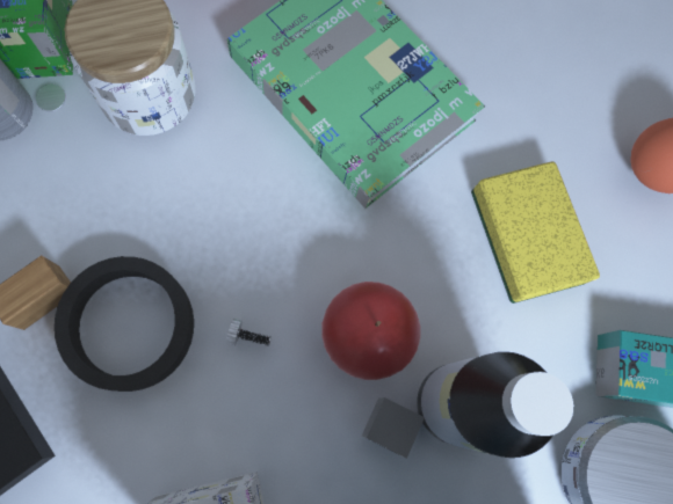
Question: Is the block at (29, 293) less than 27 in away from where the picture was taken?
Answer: yes

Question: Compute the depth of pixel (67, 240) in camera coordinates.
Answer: approx. 18.5 in

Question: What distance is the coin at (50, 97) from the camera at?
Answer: approx. 19.5 in

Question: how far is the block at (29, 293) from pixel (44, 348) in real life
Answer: approx. 2.0 in

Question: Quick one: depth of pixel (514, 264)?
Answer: approx. 18.3 in

